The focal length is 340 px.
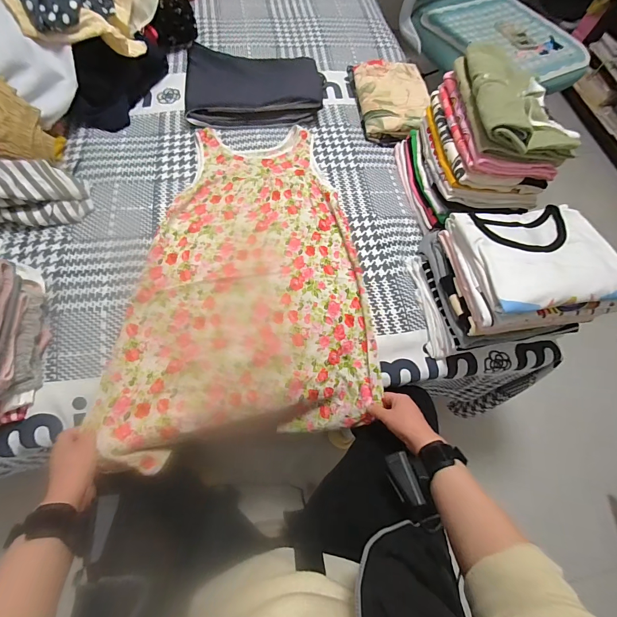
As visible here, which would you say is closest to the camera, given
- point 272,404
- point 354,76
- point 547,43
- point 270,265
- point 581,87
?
point 272,404

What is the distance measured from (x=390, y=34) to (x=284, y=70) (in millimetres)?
412

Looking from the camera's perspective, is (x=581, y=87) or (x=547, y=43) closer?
(x=547, y=43)

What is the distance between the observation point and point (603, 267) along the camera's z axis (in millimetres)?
550

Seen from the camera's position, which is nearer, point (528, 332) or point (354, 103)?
point (528, 332)

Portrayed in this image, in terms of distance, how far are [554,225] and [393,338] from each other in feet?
1.15

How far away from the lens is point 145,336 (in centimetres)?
56.5

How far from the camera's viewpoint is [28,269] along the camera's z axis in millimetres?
585

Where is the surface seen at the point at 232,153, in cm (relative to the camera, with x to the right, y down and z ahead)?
(-17.5, -35.7, 77.4)

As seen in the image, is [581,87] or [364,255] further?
[581,87]

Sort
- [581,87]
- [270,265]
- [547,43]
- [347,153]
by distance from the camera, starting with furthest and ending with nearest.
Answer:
[581,87] → [547,43] → [347,153] → [270,265]

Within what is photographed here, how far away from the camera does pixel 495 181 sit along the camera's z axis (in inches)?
25.22

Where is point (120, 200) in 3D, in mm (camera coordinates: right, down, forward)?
(-385, -220, 686)

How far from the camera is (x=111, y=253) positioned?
2.063ft

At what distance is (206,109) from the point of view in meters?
0.79

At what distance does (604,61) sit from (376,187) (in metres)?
1.58

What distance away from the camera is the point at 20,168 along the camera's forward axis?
60.2cm

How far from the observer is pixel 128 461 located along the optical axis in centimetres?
47.2

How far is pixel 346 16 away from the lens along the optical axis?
3.476 feet

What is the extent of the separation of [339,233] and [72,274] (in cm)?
50.9

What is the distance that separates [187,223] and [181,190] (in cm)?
8.8

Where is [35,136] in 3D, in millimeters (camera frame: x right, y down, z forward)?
(-512, -321, 626)

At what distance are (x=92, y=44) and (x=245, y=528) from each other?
3.249ft
